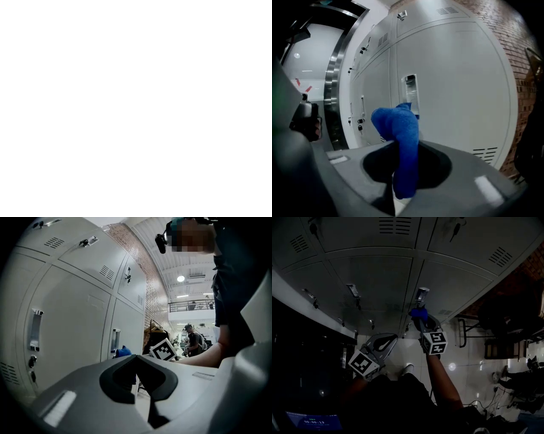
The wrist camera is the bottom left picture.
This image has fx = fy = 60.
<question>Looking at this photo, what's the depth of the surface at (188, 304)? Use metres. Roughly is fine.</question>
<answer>Looks like 3.81 m.</answer>
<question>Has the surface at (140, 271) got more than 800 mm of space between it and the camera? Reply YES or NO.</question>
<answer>NO.</answer>
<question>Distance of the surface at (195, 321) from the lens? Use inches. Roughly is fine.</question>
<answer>135 in or so.</answer>
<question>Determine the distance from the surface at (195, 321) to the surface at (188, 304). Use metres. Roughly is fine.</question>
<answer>The distance is about 1.34 m.</answer>
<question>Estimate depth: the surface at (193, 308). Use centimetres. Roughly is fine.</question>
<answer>Its depth is about 364 cm.</answer>
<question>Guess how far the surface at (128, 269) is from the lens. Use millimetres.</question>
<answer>That's 360 mm.</answer>
